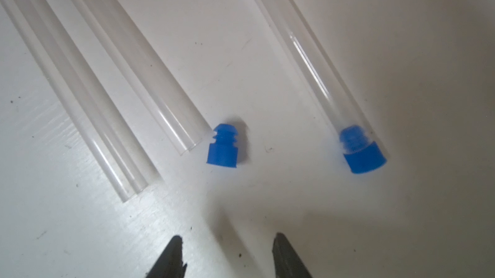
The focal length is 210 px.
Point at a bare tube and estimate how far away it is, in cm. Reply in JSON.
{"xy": [126, 43], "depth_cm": 12.2}
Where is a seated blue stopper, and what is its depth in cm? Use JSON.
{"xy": [363, 157], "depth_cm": 10.9}
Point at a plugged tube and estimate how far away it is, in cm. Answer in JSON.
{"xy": [307, 43], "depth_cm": 11.9}
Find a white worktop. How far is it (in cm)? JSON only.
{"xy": [16, 237], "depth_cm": 12.3}
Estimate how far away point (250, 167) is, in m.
0.119
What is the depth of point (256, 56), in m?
0.120
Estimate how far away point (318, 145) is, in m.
0.118
